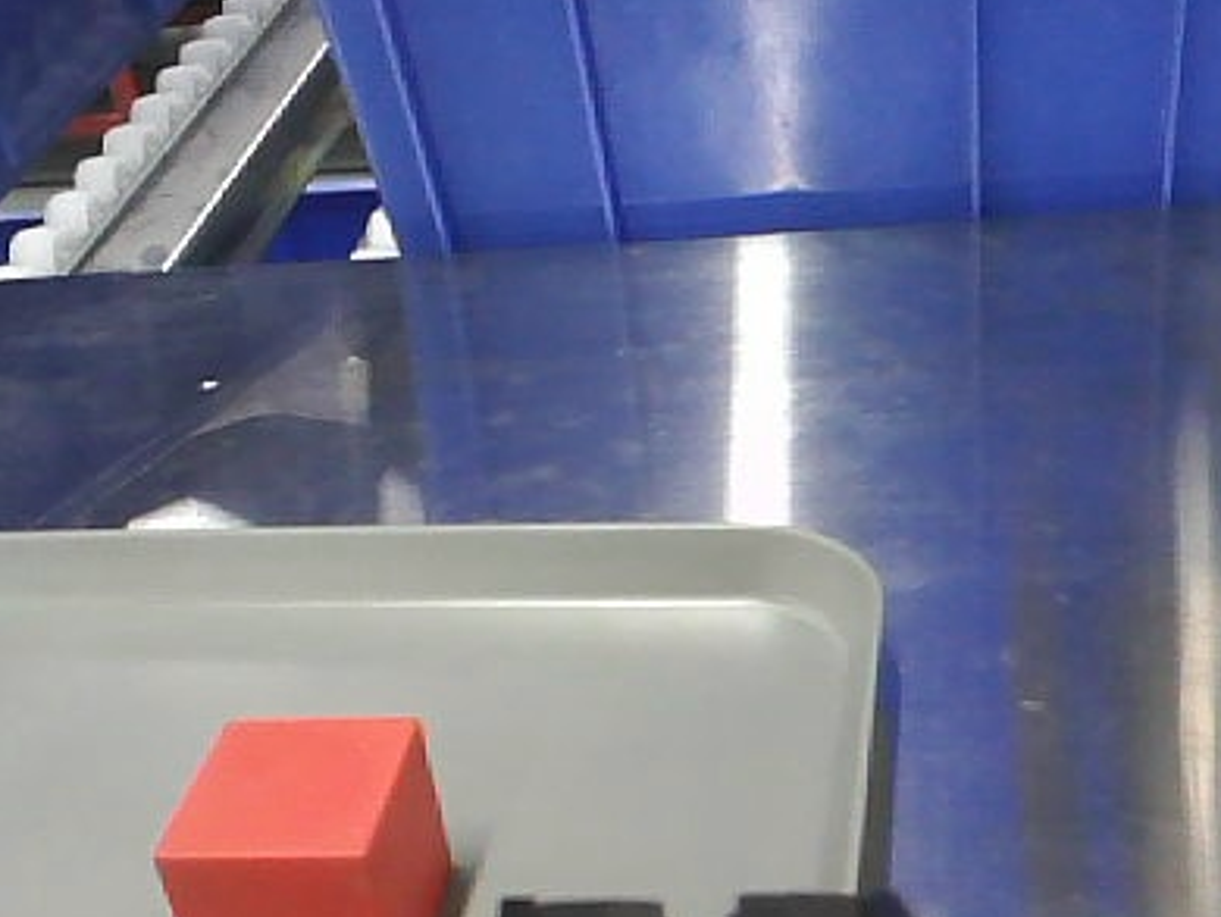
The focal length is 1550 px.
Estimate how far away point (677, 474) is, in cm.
42.8
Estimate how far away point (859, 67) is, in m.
0.544
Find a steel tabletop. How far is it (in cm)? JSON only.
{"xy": [1169, 577], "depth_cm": 35.7}
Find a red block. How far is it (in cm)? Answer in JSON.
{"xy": [308, 865], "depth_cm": 24.6}
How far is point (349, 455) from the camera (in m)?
0.461
